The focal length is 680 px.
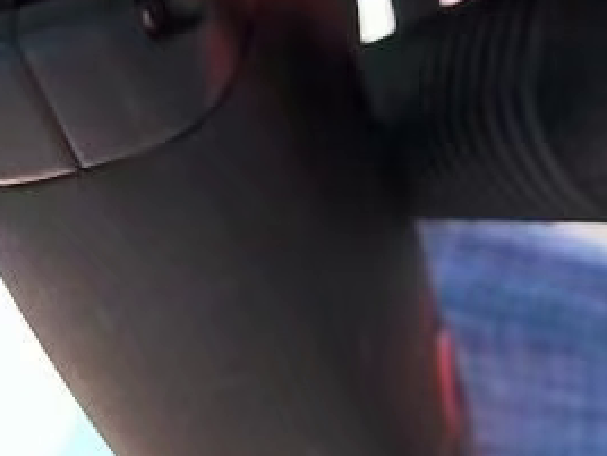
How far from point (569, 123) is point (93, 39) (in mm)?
47

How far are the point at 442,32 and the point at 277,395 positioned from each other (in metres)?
0.046

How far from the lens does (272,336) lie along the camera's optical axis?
7.7 cm

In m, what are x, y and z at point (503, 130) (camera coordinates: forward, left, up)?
(0.074, -0.022, 0.011)

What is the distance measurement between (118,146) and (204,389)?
0.030 meters

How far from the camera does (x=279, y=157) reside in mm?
68

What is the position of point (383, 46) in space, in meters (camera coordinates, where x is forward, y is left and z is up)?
(0.087, -0.010, 0.024)

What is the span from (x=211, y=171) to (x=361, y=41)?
0.034 metres

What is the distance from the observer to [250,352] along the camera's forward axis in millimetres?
78

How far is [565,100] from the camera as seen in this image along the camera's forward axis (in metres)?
0.068

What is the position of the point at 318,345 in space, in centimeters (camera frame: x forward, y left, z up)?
(7.9, -0.2, -1.3)

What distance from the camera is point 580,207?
73 mm

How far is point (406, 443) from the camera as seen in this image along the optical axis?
9.0cm

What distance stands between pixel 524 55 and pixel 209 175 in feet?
0.118

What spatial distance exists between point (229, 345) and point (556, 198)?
3.9 centimetres

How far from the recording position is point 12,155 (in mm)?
68

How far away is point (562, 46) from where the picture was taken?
68 millimetres

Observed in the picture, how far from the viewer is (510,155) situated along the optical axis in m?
0.074
